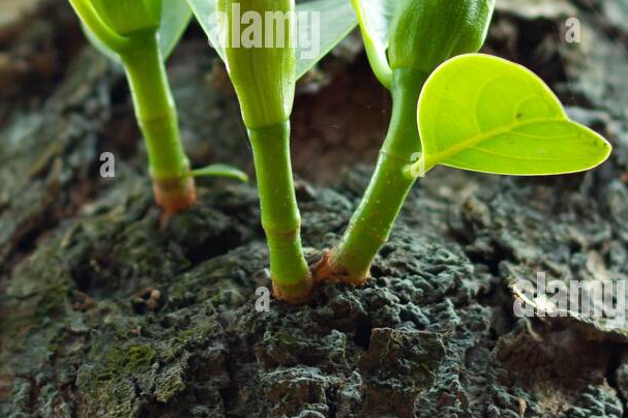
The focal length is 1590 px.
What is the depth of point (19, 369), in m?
0.234
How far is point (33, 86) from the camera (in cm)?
28.5
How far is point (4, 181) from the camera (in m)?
0.266
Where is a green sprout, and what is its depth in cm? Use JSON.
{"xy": [265, 51], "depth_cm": 20.5}
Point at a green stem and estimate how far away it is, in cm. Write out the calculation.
Position in the image: (381, 186)
Endpoints: (347, 279), (421, 72)
Apparent span = sqrt((421 - 347)^2 + (279 - 72)^2) = 220 px
True span: about 3.0 cm
Depth = focal length * true span / apparent span = 1590 * 3.0 / 220 = 21.7 cm
